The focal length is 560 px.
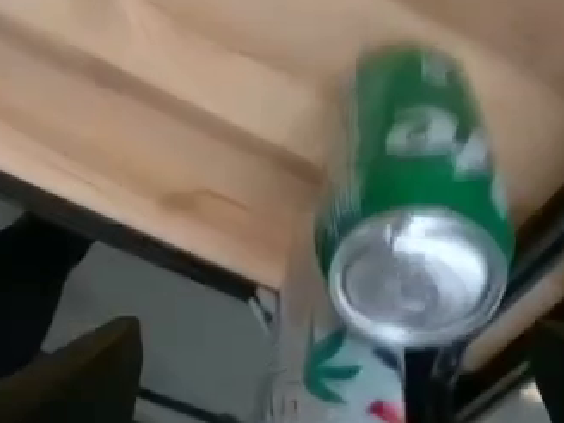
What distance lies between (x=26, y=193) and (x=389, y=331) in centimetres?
25.1

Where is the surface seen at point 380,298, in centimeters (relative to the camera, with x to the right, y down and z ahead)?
(3.1, 2.7, 17.1)

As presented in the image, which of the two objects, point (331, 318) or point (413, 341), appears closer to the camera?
point (413, 341)

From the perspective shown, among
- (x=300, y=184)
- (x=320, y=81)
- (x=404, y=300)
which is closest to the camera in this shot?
(x=404, y=300)

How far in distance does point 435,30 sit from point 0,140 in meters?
0.239

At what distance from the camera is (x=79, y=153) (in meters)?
0.315

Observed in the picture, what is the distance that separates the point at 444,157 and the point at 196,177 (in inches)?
6.54

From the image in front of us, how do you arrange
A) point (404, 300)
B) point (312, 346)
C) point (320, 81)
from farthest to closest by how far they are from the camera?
point (320, 81) > point (312, 346) > point (404, 300)

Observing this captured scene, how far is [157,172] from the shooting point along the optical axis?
1.031 ft

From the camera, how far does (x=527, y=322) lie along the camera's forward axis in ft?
1.096

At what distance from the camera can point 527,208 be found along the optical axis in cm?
29.0

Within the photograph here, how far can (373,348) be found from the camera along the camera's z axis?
20.5cm

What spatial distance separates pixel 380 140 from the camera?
19.1 cm

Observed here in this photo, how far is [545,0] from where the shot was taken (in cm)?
23.1

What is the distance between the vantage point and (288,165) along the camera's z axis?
29.8cm

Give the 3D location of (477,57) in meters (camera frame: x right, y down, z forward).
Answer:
(0.087, -0.068, 0.249)

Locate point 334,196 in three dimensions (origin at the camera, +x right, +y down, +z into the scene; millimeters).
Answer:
(18, -5, 186)

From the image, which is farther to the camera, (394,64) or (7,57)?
(7,57)

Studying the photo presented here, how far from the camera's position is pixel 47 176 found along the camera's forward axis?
329mm

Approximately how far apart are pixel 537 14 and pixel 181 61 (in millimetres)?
160

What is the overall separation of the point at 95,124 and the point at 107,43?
47 mm

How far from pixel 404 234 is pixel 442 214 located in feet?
0.043

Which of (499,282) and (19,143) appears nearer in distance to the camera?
(499,282)
